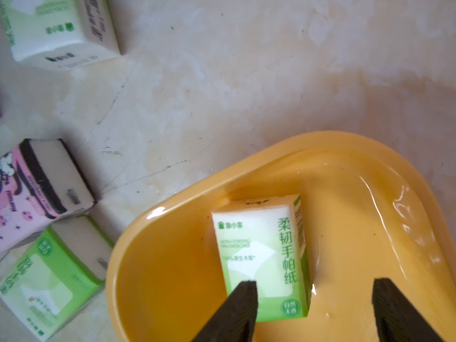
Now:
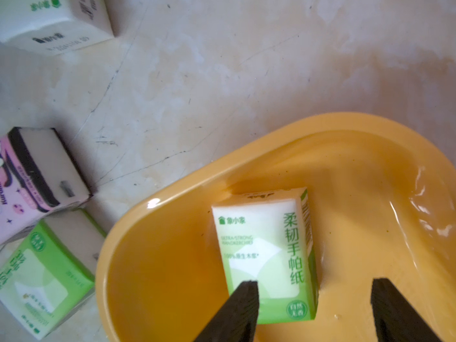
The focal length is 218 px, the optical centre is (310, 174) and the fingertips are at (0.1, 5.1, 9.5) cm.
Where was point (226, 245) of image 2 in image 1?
[225, 248]
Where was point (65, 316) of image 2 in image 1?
[69, 318]
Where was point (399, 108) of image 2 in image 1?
[384, 121]
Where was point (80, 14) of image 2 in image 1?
[91, 36]
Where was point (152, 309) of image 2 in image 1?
[156, 309]
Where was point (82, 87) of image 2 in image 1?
[89, 101]
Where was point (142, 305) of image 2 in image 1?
[147, 305]
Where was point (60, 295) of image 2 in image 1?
[66, 298]
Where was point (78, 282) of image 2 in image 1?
[83, 285]
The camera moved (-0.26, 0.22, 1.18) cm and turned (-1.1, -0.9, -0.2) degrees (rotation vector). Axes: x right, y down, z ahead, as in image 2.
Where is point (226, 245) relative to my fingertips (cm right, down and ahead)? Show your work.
Match in image 1: (225, 248)
Lens distortion: small
With the camera's turn undone = (225, 248) rotated by (1.1, 0.9, 0.2) degrees = (229, 243)
Shift in x = 229 - 226 = 3 px, too small to triangulate
Depth ≈ 12.4 cm
Right of the camera ≈ -4.8 cm
Down from the camera ≈ 3.7 cm
From the fingertips = (right, down, depth) - fingertips = (-4.8, 3.7, 12.4) - (0.1, 5.1, 9.5) = (-4.9, -1.4, 2.9) cm
Would the fingertips close on that exact spot? no
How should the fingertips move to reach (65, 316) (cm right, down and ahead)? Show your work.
Match in image 1: (69, 318)
Lens distortion: small
With the camera's turn undone = (69, 318) rotated by (1.1, 0.9, 0.2) degrees = (79, 309)
Shift in x = 79 - 65 = 14 px
Pixels from centre = 79 - 310 = -231 px
Depth = (focal length * move right - pixels from centre * move ahead) / shift = (218 * (-0.26) - (-231) * 1.18) / 14 = (-56.68 - (-272.58)) / 14 = 215.9 / 14 = 15.4 cm
Right of the camera ≈ -17.4 cm
Down from the camera ≈ 9.4 cm
From the fingertips = (right, down, depth) - fingertips = (-17.4, 9.4, 15.4) - (0.1, 5.1, 9.5) = (-17.5, 4.3, 5.9) cm
Would the fingertips close on that exact spot? no
